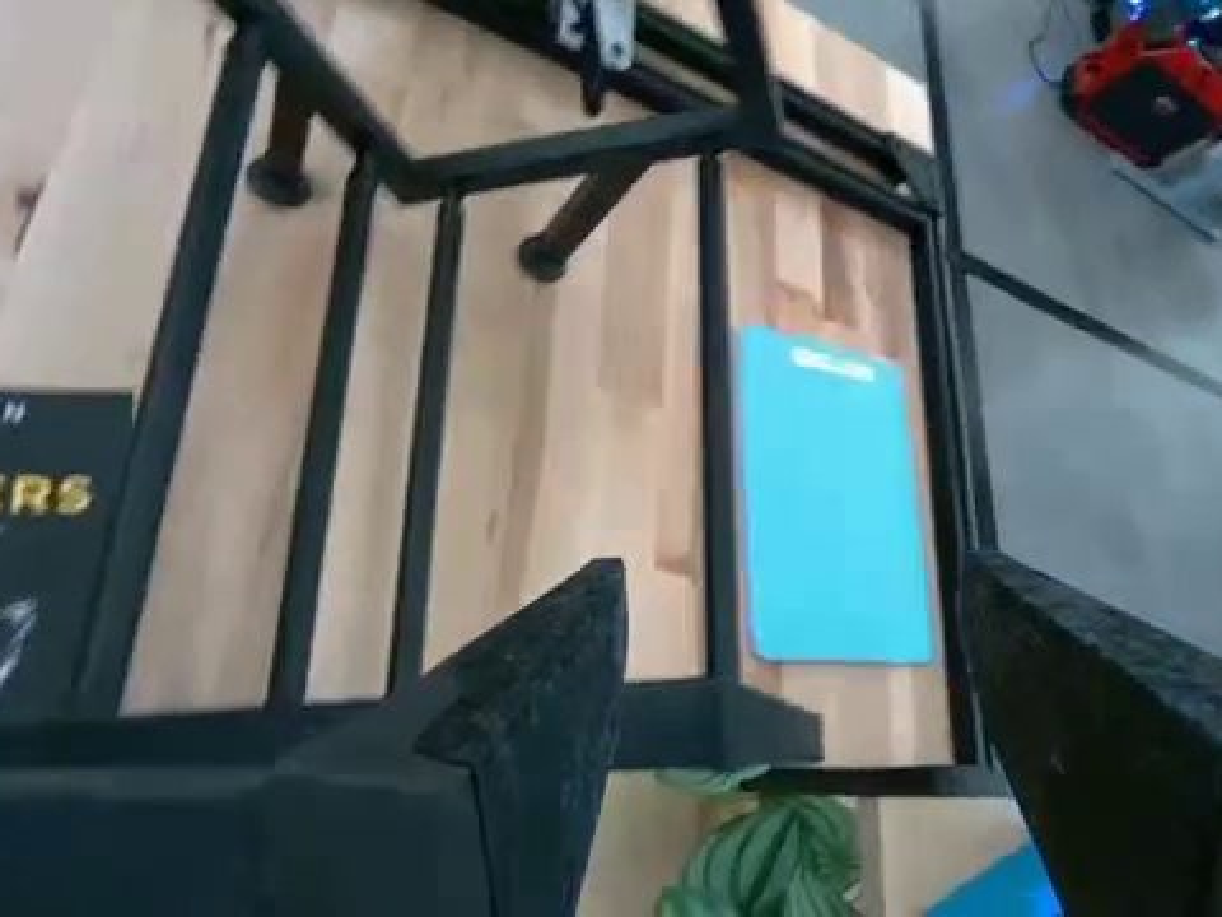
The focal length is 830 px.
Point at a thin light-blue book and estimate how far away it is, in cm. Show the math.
Position in the image: (838, 584)
Edge pixels: (828, 344), (842, 659)
Span in the image = √((842 - 828)² + (659 - 344)²) = 315 px
True span ≈ 22.1 cm
Distance = focal length × true span / span in the image = 830 × 22.1 / 315 = 58.2 cm
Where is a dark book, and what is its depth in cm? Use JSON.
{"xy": [14, 449], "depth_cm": 30.3}
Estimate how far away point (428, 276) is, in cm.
43.8
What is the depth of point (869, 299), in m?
0.640
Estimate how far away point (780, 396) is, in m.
0.556
